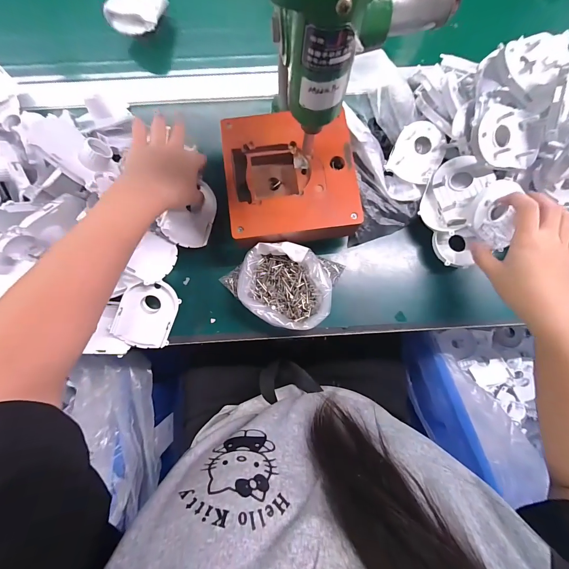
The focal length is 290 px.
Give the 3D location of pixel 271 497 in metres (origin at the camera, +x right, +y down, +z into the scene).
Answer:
(-0.010, 0.170, 0.234)

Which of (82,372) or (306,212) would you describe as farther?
(82,372)

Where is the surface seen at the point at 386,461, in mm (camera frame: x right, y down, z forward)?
(83, 144, 239)

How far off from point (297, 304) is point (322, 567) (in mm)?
236

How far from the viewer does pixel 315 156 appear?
349mm

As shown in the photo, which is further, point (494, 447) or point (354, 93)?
point (494, 447)

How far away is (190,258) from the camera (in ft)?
1.298

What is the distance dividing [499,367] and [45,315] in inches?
29.03

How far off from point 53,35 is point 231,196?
1.218 metres

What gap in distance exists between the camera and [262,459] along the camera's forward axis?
0.850ft

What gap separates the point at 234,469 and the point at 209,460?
0.026 metres

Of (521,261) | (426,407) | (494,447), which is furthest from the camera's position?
(426,407)

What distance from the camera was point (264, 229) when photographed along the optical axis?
339 mm

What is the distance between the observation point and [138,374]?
0.493 metres

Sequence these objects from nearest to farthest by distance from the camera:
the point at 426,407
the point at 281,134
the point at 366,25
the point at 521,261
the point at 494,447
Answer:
the point at 366,25, the point at 521,261, the point at 281,134, the point at 494,447, the point at 426,407

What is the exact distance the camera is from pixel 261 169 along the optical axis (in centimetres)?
38.4

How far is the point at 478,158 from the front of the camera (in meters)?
0.335

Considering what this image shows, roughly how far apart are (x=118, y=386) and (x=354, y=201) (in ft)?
1.524

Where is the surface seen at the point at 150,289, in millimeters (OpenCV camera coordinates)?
(-164, 6, 359)

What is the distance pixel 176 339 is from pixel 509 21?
0.999 m

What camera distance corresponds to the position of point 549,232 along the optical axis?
0.290 m

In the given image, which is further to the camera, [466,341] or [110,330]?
[466,341]

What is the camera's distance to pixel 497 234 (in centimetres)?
35.3
